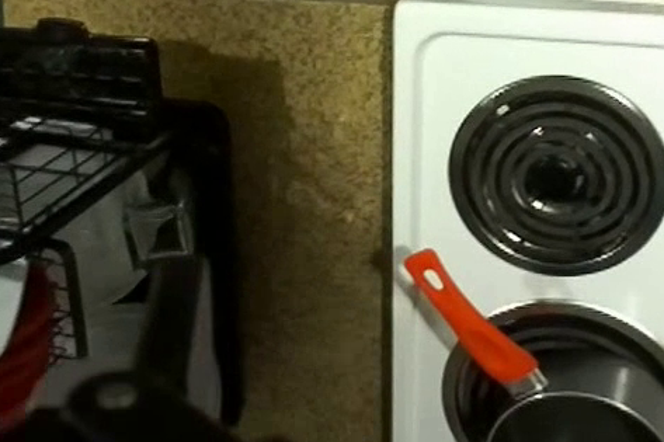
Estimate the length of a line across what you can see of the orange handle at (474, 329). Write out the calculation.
Physical size ≈ 15.7 cm
Opposite edges: (407, 257), (528, 386)
Size in the image = √((528 - 407)² + (386 - 257)²) = 177 px
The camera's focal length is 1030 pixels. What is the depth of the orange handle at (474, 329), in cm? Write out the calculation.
Distance = focal length × physical size / size in the image = 1030 × 15.7 / 177 = 91.4 cm
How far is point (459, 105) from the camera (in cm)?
89.3
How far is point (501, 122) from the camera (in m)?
0.88
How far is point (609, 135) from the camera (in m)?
0.86
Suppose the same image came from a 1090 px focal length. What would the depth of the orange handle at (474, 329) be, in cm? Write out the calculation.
Distance = focal length × physical size / size in the image = 1090 × 15.7 / 177 = 96.7 cm
